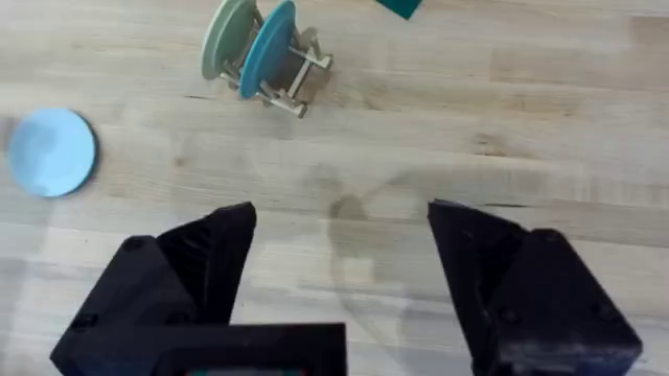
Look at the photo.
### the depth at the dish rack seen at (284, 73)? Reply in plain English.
Along the camera's viewing axis, the dish rack seen at (284, 73) is 477 millimetres out.

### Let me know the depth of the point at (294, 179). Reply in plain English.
The camera is separated from the point at (294, 179) by 475 millimetres.

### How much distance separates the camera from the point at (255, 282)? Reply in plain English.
The point at (255, 282) has a depth from the camera of 471 millimetres.

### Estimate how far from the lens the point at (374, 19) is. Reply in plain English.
From the lens, the point at (374, 19) is about 479 millimetres away.

